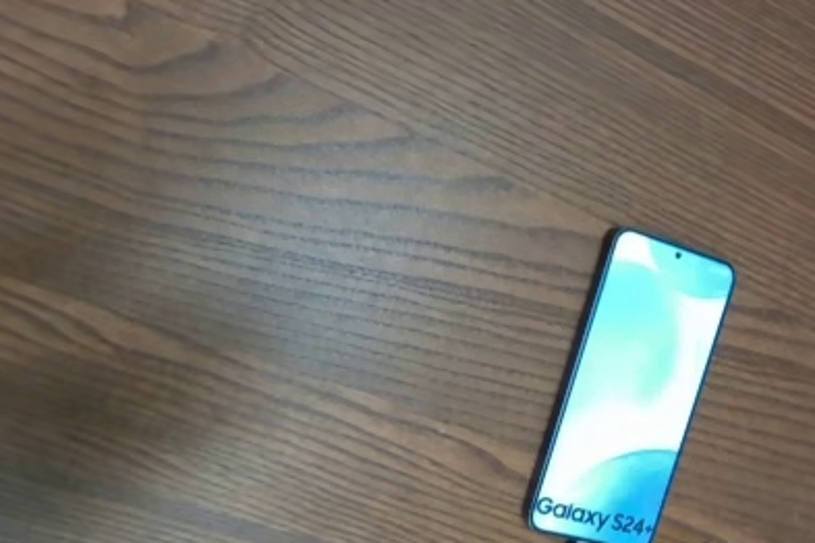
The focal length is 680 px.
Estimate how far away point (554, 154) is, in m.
0.323
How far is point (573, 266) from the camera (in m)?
0.332
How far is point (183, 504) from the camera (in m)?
0.303
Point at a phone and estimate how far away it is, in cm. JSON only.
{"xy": [664, 293], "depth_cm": 33.6}
